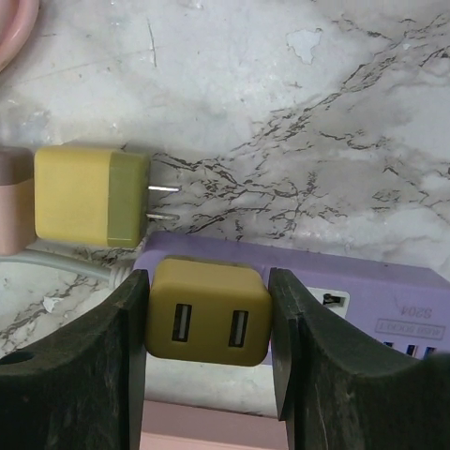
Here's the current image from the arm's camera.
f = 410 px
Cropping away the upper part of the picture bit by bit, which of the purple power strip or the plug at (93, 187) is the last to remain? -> the purple power strip
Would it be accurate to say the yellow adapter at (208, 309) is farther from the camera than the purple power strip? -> no
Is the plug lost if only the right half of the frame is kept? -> yes
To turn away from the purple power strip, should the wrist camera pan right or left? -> left
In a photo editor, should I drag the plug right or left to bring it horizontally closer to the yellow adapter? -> right
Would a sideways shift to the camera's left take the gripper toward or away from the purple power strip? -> away from
